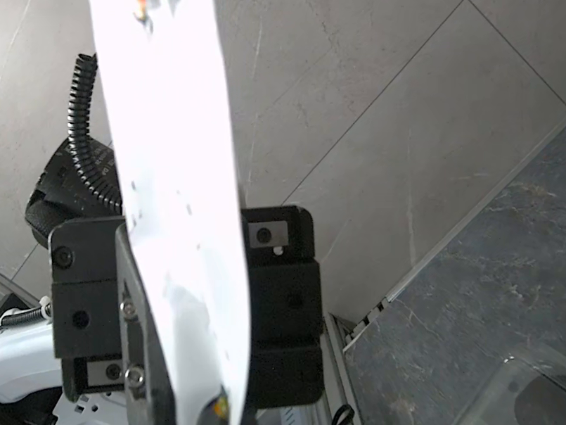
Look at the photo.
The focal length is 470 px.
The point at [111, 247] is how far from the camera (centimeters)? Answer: It's roughly 16.6 cm from the lens.
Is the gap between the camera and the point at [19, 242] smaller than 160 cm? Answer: Yes.
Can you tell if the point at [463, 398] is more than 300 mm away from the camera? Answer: Yes.
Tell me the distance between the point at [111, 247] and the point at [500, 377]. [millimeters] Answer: They're about 336 mm apart.
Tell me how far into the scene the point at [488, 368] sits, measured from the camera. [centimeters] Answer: It's roughly 50.9 cm from the lens.
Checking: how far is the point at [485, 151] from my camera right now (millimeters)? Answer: The depth is 694 mm.
